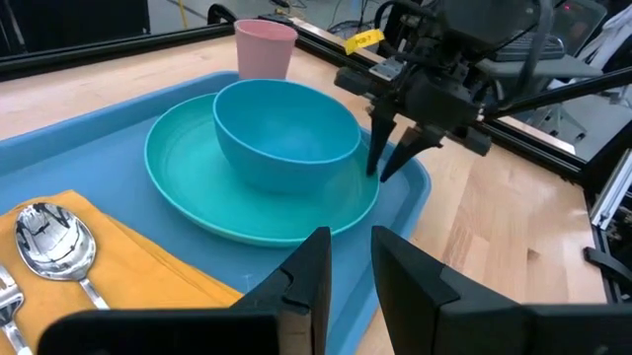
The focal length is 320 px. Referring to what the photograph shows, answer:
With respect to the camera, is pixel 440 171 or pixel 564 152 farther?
pixel 564 152

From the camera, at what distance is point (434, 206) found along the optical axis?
427 millimetres

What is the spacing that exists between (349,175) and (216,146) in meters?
0.168

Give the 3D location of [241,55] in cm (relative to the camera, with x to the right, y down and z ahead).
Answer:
(-10.2, -16.5, 41.9)

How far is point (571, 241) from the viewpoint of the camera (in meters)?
0.446

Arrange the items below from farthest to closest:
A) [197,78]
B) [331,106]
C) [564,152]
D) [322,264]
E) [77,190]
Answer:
[564,152], [197,78], [331,106], [77,190], [322,264]

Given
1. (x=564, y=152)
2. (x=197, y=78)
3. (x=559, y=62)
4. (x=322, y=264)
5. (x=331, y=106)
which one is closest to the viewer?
(x=322, y=264)

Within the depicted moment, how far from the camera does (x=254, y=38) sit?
1.296 feet

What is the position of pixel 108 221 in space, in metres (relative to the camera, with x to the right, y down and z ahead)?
(-0.185, 0.035, 0.278)

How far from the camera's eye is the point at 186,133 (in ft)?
1.264

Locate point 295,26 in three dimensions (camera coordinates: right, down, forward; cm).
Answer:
(-5.6, -37.9, 77.8)

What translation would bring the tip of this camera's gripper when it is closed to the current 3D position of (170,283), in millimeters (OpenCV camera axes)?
(-129, 63, 144)

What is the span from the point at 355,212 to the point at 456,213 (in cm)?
16.6

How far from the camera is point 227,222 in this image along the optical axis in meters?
0.313

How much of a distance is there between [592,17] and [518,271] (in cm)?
211.2

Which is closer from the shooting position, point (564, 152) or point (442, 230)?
point (442, 230)

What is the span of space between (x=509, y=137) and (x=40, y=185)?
2.328 ft

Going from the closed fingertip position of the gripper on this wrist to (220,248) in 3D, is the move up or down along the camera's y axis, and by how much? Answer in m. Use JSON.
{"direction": "down", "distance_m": 0.043}

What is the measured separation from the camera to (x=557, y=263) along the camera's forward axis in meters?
0.403

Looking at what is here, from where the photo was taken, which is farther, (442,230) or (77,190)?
(442,230)

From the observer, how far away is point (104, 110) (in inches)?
14.52

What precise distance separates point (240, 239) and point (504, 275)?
300 millimetres

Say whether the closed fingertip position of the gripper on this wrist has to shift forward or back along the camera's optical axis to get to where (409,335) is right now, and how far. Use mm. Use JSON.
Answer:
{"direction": "back", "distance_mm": 37}

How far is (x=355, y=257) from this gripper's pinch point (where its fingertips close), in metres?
0.226

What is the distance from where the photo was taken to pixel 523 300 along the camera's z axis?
0.344 meters

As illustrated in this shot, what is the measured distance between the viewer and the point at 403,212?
0.385m

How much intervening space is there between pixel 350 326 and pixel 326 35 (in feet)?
2.412
